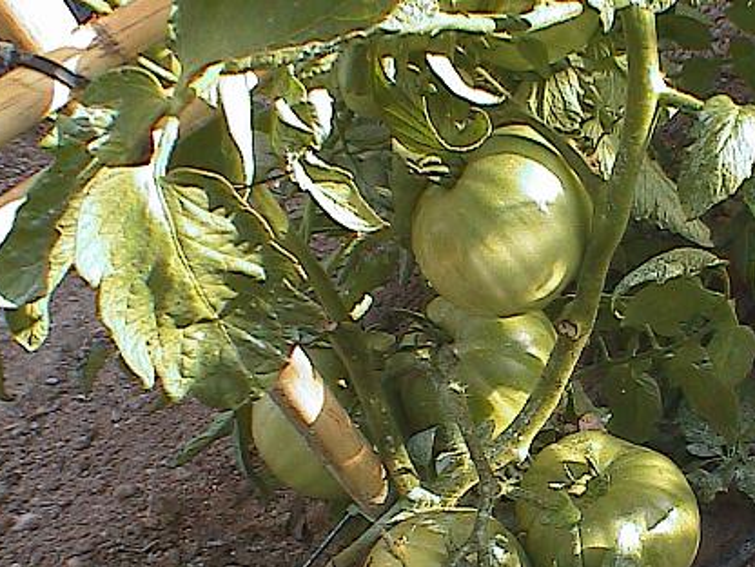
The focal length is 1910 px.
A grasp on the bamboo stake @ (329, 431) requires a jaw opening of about 2.1 centimeters.
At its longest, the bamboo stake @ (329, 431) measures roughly 7.1 centimeters.
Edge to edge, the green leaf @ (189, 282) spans 6.4 centimeters.
